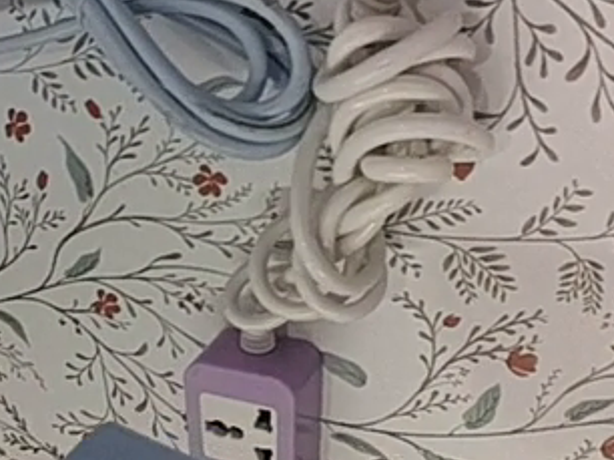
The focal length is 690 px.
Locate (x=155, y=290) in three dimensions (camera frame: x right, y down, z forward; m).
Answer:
(-0.068, 0.028, 0.303)

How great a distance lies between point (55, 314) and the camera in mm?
331

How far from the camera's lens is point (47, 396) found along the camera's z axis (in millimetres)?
354

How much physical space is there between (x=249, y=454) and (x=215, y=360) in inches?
1.71

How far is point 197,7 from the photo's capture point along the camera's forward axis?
23.5 cm

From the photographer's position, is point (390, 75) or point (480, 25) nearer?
point (390, 75)

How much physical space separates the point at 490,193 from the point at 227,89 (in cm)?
10.7

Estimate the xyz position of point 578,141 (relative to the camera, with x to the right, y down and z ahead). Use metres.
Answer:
(0.094, -0.028, 0.223)

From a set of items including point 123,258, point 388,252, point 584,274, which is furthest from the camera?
point 123,258

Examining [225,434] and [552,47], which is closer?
[552,47]

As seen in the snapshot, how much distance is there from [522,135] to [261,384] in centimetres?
13.2

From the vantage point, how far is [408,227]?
254 mm

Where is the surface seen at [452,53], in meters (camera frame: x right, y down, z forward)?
(0.044, -0.050, 0.195)

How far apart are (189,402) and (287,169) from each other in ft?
0.341

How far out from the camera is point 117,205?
0.971 feet

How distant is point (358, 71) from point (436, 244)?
81 millimetres

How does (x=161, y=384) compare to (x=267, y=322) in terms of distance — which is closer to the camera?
(x=267, y=322)

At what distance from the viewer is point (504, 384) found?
260mm

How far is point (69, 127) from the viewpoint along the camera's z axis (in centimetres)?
29.1

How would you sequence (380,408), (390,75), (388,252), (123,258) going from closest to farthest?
(390,75) < (388,252) < (380,408) < (123,258)

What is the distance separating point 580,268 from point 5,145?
0.858 feet

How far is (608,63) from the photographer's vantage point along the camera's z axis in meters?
0.211

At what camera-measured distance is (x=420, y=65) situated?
0.196 m
